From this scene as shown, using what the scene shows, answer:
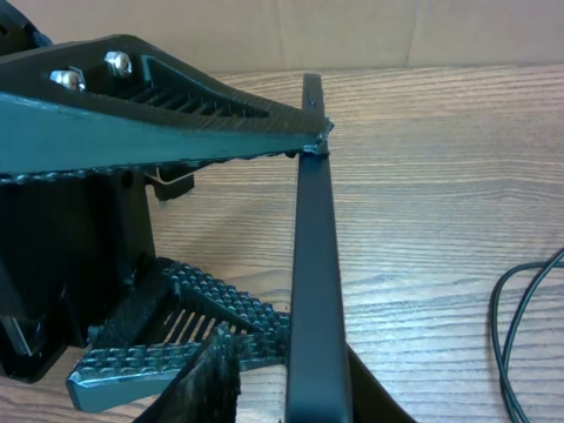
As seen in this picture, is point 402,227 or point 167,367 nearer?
point 167,367

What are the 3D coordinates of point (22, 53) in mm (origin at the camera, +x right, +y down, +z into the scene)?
(-58, -35, 84)

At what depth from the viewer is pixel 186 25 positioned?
0.426 meters

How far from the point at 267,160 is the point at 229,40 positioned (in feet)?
0.493

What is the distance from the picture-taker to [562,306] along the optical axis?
31.4 cm

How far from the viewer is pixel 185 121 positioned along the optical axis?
0.086 meters

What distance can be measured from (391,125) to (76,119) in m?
0.381

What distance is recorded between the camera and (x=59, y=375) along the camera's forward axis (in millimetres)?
343

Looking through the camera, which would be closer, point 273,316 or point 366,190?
point 273,316

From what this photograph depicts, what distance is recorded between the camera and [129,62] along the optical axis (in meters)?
0.104

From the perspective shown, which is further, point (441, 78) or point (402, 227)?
point (441, 78)

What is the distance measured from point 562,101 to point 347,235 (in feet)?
0.903

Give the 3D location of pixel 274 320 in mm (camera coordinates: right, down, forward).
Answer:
(-3, 41, 145)

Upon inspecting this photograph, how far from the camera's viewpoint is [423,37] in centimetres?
41.3

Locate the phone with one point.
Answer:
(310,235)

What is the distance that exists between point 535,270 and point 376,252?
135mm

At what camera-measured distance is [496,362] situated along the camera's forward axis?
303 millimetres

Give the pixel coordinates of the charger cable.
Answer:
(522, 307)

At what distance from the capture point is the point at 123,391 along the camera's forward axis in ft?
0.415
